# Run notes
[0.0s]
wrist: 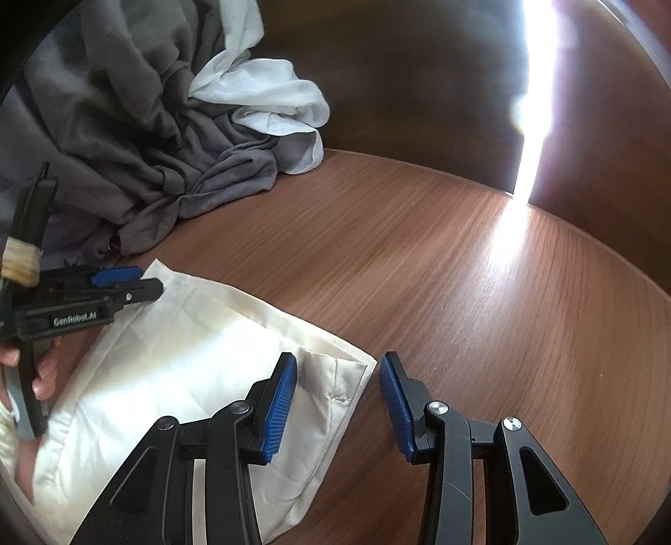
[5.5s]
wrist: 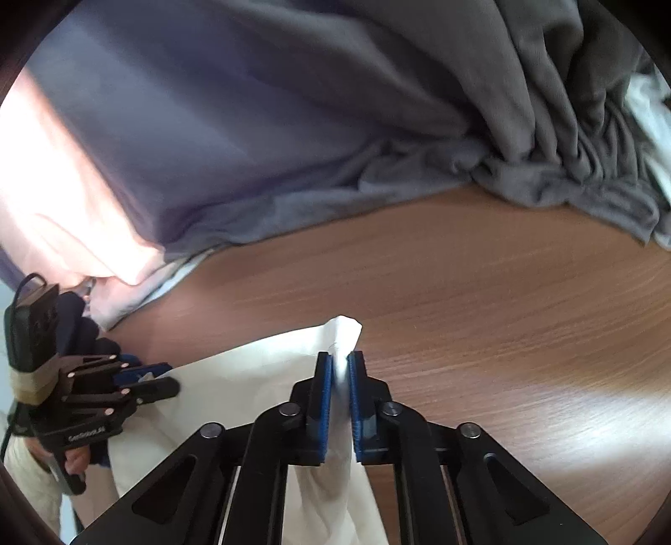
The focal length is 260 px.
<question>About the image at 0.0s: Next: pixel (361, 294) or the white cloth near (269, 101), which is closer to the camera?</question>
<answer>pixel (361, 294)</answer>
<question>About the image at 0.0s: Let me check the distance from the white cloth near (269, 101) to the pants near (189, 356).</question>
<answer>roughly 0.248 m</answer>
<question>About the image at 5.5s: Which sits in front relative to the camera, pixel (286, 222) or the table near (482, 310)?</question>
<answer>the table near (482, 310)</answer>
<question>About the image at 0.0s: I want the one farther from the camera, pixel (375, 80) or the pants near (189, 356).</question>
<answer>pixel (375, 80)</answer>
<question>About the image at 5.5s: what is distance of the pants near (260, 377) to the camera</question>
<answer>roughly 0.171 m</answer>
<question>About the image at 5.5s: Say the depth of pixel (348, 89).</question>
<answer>roughly 0.184 m</answer>
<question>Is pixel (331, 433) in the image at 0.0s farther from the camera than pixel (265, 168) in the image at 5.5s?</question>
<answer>no</answer>
